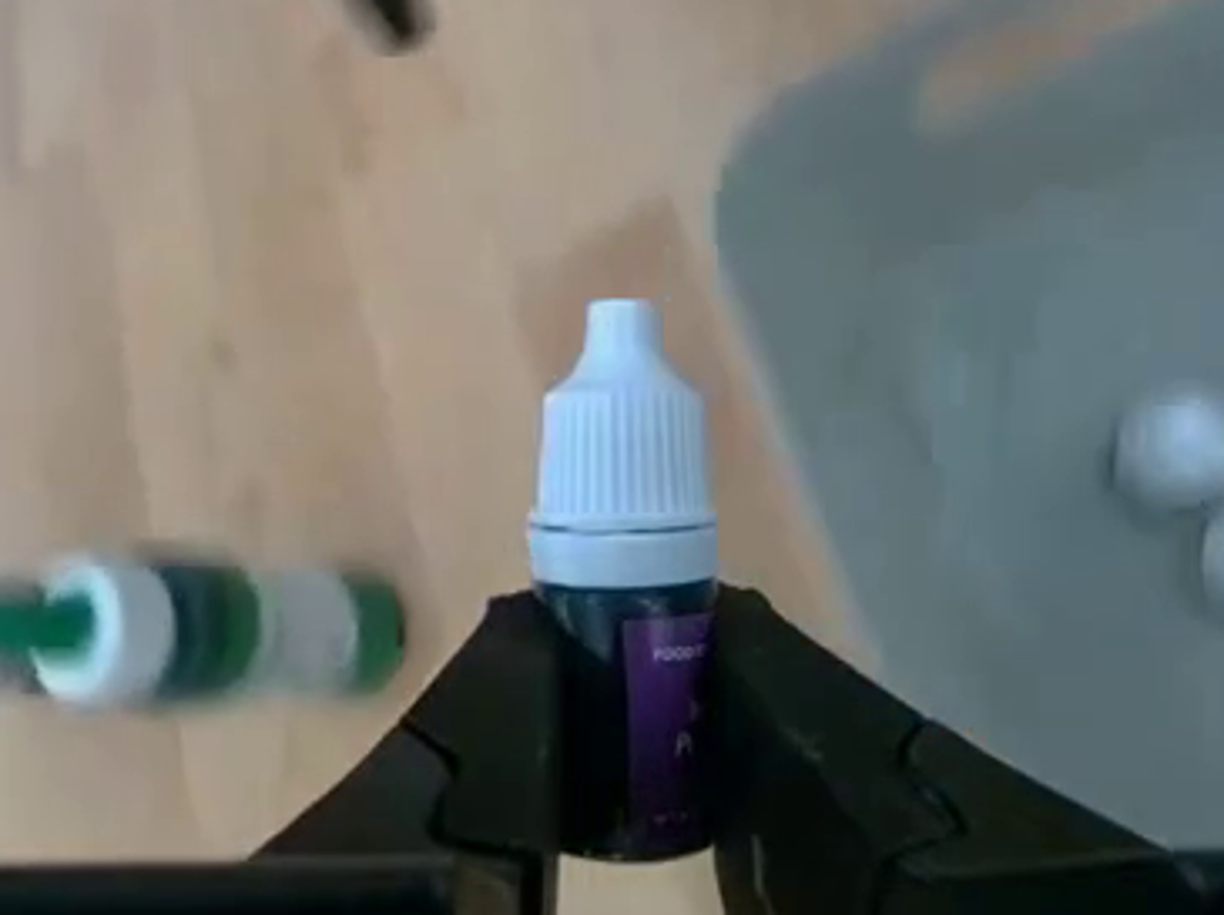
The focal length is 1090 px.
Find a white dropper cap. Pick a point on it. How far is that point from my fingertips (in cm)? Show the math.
Where the fingertips would meet: at (612, 620), depth ≈ 11.0 cm
White dropper cap: at (625, 531), depth ≈ 9.4 cm
Forward = object depth - fingertip depth = 9.4 - 11.0 = -1.6 cm
Right of the fingertips ≈ 0.0 cm
Down from the fingertips ≈ -1.0 cm
Straight-line distance = √(forward² + right² + down²) = √((-1.6)² + 0.0² + (-1.0)²) = 1.9 cm
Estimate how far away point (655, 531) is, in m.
0.095
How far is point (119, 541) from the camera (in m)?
0.344
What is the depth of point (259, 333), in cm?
32.9
